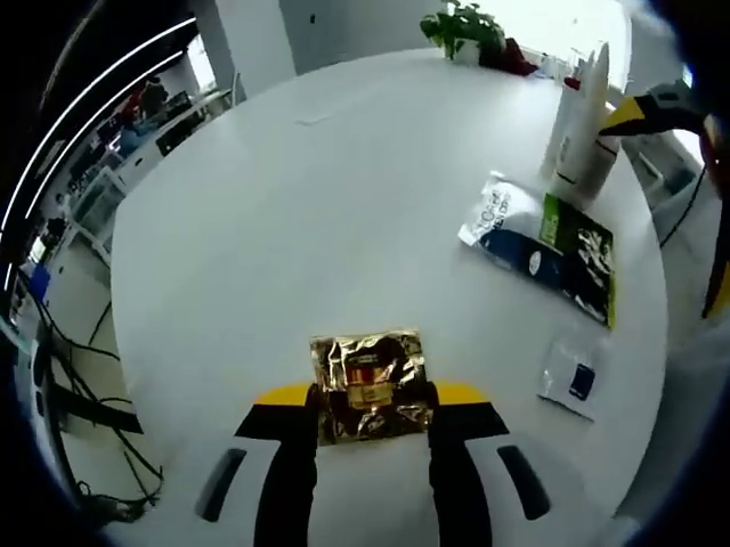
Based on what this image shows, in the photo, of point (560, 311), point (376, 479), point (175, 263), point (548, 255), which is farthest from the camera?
point (175, 263)

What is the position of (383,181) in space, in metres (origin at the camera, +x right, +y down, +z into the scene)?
(0.013, -0.090, 0.226)

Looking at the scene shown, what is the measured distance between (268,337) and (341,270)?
0.237ft

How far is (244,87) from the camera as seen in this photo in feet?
5.467

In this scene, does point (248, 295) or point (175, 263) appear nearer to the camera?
point (248, 295)

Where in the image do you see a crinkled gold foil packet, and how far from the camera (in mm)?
[370,384], 118 mm

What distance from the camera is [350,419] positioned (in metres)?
0.109

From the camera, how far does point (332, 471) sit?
4.10 inches

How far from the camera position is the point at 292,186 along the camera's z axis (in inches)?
9.58

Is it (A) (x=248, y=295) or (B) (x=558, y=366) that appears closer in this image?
(B) (x=558, y=366)

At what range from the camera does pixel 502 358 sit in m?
0.127

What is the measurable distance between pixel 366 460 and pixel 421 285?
11.8 cm

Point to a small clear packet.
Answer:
(570,374)

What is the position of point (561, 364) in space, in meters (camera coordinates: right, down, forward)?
(0.128, 0.061, 0.115)

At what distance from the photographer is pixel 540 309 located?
0.138 metres

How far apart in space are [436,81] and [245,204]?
21.68 inches

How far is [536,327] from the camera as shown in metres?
0.132

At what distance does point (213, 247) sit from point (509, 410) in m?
0.287

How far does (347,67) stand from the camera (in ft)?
2.233

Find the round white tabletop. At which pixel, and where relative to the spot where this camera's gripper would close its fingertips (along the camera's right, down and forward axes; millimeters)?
(342, 205), offset (-22, -112, 89)

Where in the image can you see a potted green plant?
(462, 30)
